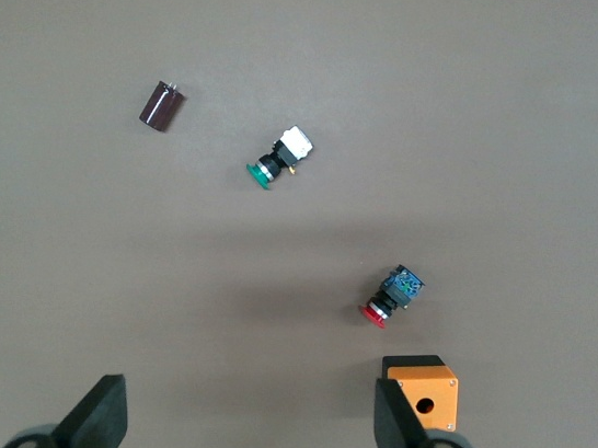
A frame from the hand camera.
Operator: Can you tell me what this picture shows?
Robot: It shows a plain grey surface seen from above with a dark brown cylinder, a green-capped button switch, a red-capped button switch and an orange and black box with a round hole, with two dark gripper fingers at the bottom edge.
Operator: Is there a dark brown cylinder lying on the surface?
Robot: Yes, a shiny dark brown cylinder is lying on the surface.
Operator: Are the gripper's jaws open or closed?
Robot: Open
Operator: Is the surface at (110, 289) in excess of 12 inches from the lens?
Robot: Yes
